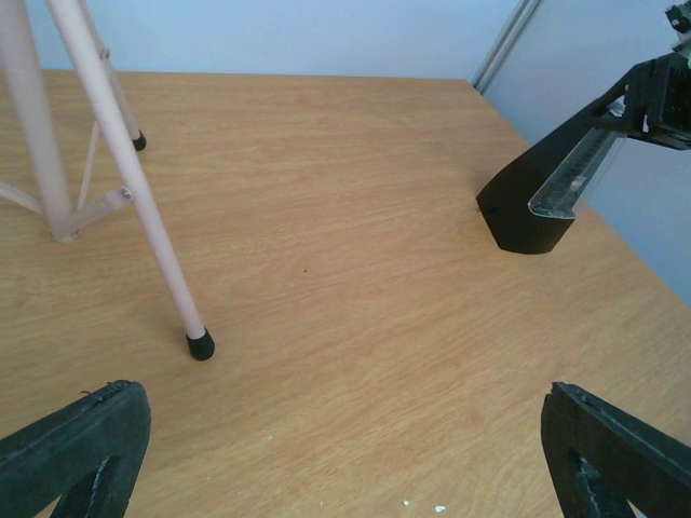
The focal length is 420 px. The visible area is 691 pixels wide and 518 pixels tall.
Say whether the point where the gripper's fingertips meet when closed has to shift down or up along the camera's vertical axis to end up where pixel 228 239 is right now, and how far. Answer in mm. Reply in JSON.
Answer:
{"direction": "up", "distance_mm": 51}

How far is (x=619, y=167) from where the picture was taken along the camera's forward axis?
69.9cm

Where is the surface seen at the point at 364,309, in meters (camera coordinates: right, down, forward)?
(0.023, 0.055, 0.434)

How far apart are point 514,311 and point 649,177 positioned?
1.242ft

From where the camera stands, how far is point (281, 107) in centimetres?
60.7

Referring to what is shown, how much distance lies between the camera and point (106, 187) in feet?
1.395

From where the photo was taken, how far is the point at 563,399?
86 millimetres

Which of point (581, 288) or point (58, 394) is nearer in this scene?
point (58, 394)

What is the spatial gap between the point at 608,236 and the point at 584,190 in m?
0.204

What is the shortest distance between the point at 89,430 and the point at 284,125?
0.551m

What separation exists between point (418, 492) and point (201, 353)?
20.8 centimetres

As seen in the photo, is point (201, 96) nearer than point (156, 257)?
No

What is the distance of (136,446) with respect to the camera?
0.297 ft

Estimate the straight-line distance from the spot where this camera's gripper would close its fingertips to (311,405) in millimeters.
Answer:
277

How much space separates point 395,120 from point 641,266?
0.448 m

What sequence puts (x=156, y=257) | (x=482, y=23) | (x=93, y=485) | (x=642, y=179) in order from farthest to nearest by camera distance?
1. (x=482, y=23)
2. (x=642, y=179)
3. (x=156, y=257)
4. (x=93, y=485)

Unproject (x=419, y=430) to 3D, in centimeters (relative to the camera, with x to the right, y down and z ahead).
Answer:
(6.8, 15.4, 37.1)

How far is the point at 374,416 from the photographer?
367 millimetres

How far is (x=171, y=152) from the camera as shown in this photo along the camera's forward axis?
1.586 ft

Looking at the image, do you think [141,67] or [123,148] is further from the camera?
[141,67]

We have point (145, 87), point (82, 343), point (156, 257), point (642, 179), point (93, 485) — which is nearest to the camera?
point (93, 485)

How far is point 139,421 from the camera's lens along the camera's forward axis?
3.62 inches

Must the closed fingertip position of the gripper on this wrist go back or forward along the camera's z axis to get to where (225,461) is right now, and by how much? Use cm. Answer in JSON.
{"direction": "forward", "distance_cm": 21.4}

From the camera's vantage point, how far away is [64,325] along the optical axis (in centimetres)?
33.1

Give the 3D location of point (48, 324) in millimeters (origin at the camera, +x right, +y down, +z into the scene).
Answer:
(-230, 54, 328)

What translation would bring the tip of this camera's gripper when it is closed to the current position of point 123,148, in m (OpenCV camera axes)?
(-0.123, -0.094, 0.139)

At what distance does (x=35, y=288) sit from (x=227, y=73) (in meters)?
0.411
